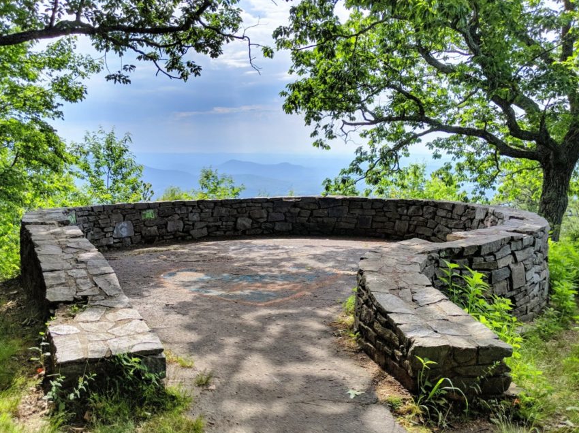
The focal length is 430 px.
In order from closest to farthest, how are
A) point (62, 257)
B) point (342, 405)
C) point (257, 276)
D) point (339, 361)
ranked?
1. point (342, 405)
2. point (339, 361)
3. point (62, 257)
4. point (257, 276)

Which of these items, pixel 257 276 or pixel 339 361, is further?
pixel 257 276

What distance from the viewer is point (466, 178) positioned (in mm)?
15053

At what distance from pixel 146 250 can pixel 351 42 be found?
758 cm

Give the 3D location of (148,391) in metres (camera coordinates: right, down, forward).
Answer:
(-0.91, 1.13, 2.70)

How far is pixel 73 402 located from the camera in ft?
8.56

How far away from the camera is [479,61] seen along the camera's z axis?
995cm

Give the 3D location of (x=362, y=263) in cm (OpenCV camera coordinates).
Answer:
(78, 51, 461)

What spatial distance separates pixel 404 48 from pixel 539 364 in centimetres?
974

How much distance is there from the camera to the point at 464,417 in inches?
109

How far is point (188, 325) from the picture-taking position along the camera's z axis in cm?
432

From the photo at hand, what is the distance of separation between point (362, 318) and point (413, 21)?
18.6 ft

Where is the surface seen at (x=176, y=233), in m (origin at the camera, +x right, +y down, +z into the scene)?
(-2.34, 0.37, 8.82)

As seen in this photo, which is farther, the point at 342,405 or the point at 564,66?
the point at 564,66

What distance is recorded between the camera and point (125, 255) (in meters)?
7.50

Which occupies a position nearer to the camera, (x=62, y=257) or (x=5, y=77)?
(x=62, y=257)

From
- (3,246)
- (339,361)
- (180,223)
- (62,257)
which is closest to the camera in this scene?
(339,361)

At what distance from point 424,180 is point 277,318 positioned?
1782cm

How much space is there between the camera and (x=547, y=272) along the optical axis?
6.27m

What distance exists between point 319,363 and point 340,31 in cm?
881

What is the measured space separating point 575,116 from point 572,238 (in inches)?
151

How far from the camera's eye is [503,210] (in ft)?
24.8

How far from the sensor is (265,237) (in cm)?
931
